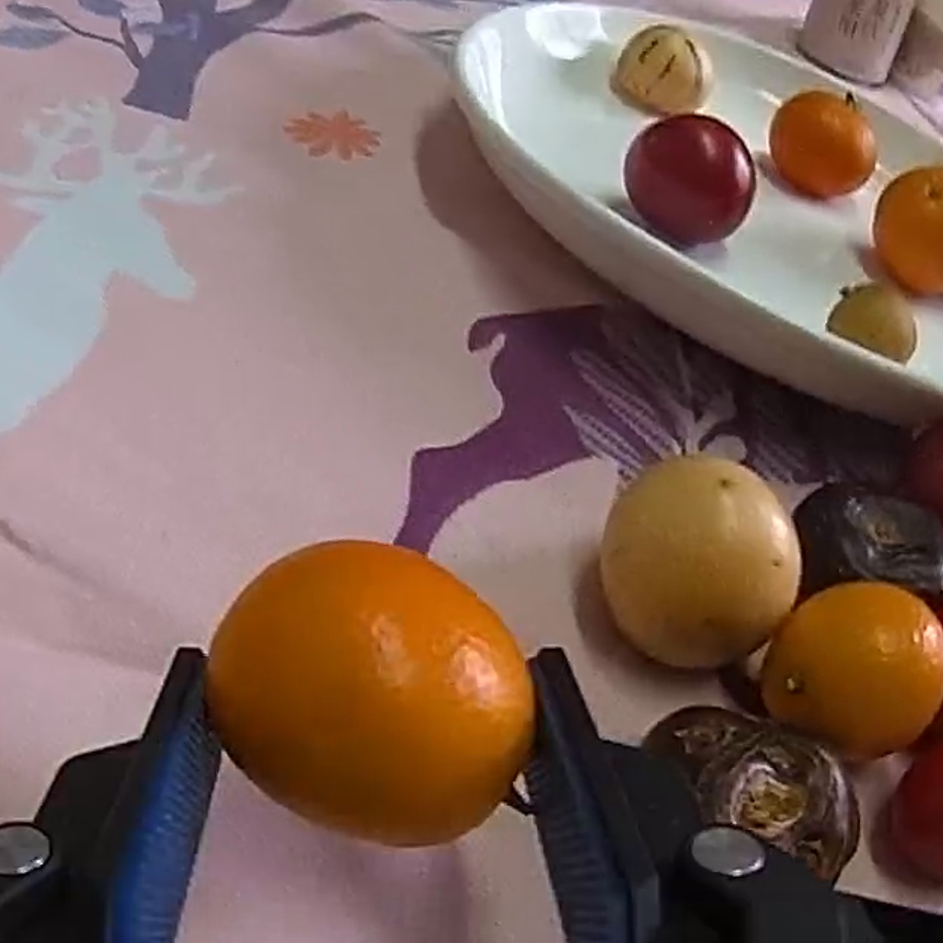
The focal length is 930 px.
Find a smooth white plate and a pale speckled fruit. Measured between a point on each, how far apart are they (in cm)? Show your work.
Smooth white plate: pixel (543, 110), depth ≈ 32.2 cm
Pale speckled fruit: pixel (702, 546), depth ≈ 15.7 cm
Offset in the image plane ≈ 14.2 cm
Depth offset = 32.2 - 15.7 = 16.5 cm
Total distance = √(offset in the image plane² + depth offset²) = √(14.2² + 16.5²) = 21.8 cm
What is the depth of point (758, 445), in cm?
22.7
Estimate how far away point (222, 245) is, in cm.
24.6
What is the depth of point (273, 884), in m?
0.129
